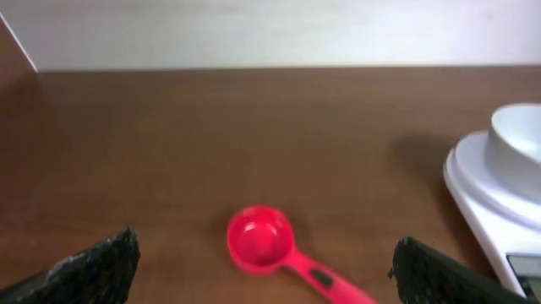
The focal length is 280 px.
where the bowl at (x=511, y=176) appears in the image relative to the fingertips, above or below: Above.
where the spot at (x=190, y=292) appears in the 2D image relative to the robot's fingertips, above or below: Below.
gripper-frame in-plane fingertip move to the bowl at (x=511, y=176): 22.4 centimeters right and 5.8 centimeters down.
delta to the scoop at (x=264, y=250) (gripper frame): 0.6 centimeters left, 12.0 centimeters down and 11.6 centimeters forward.
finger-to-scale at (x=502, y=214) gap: 27.1 centimeters.
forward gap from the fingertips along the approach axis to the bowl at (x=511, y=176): 14.6 centimeters.
